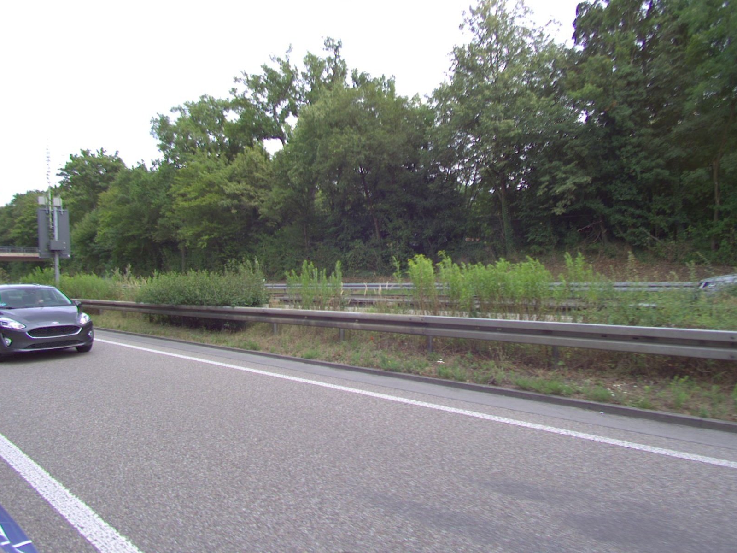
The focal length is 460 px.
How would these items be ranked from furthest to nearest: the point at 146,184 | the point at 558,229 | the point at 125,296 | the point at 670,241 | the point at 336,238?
1. the point at 146,184
2. the point at 336,238
3. the point at 558,229
4. the point at 670,241
5. the point at 125,296

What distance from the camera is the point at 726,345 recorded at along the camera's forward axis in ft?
16.3

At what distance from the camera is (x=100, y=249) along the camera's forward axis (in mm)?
58443

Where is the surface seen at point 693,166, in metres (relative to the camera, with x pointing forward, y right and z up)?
(22.18, 15.16, 5.01)

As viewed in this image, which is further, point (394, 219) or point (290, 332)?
point (394, 219)

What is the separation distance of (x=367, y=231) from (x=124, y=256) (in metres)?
40.6

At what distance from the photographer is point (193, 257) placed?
146ft

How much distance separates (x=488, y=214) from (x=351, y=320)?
2348 centimetres

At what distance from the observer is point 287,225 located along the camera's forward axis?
140 ft

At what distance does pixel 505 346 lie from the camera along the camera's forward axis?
723cm

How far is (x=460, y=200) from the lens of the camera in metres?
28.7

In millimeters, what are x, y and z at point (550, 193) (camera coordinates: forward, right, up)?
(21427, 8327, 3688)

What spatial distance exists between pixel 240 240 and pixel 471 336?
3919 centimetres

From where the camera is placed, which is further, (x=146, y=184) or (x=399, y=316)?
(x=146, y=184)

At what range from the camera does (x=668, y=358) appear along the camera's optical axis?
5.85 metres

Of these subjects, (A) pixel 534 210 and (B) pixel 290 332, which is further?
(A) pixel 534 210

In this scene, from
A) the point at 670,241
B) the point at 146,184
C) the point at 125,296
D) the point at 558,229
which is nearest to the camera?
the point at 125,296

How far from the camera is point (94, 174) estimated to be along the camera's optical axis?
73.9 m

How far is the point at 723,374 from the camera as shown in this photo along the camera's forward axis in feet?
18.2

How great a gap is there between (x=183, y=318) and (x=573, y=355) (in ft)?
32.6

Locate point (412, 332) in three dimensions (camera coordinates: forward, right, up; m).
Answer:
(7.40, 0.69, -0.87)

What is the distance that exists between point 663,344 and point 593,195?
19.6 m

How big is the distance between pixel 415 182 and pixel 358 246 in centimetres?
603
